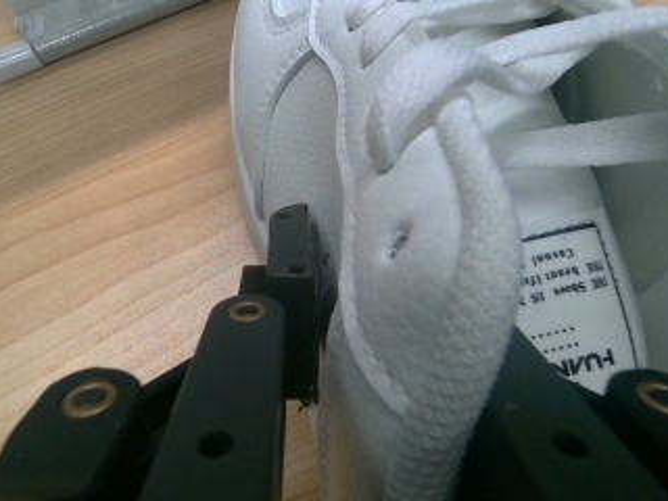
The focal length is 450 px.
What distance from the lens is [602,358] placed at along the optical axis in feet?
0.296

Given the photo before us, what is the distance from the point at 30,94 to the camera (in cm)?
17.4

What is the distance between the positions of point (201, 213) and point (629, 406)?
0.444 feet

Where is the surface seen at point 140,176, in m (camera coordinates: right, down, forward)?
(-0.072, -0.028, 0.165)

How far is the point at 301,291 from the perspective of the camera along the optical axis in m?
0.084

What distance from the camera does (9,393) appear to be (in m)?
0.136

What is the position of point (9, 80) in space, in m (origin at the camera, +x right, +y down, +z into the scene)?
(-0.133, -0.070, 0.175)

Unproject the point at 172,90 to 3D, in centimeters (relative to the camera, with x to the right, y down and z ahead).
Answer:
(-6.5, -6.4, 17.8)

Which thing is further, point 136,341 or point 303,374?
point 136,341

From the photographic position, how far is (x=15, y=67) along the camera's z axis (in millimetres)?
172

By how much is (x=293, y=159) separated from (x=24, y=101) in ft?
0.463

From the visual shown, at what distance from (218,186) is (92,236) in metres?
0.048

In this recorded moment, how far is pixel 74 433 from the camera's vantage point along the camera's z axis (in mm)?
53

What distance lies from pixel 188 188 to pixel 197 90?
0.145 ft

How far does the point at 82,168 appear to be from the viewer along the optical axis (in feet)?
0.539

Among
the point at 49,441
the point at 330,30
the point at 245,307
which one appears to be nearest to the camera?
the point at 49,441

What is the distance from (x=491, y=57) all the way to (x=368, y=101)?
2.0cm

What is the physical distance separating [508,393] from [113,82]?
18.4 centimetres

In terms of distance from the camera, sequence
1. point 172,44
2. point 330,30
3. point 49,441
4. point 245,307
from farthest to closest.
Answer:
1. point 172,44
2. point 330,30
3. point 245,307
4. point 49,441

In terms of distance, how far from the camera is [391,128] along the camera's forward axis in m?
0.067

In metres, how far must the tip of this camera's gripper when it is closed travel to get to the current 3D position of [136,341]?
0.080

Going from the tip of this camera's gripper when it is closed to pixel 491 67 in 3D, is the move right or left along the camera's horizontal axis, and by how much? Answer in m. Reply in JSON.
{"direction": "right", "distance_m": 0.027}

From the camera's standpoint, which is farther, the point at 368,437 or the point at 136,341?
the point at 136,341

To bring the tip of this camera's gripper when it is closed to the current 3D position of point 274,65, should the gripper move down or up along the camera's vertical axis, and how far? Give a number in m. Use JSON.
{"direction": "up", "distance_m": 0.043}

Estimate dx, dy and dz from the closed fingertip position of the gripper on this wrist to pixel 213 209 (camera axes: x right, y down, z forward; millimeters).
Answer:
(-41, -10, 54)

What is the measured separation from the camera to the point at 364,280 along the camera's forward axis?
67mm

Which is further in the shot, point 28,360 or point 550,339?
point 28,360
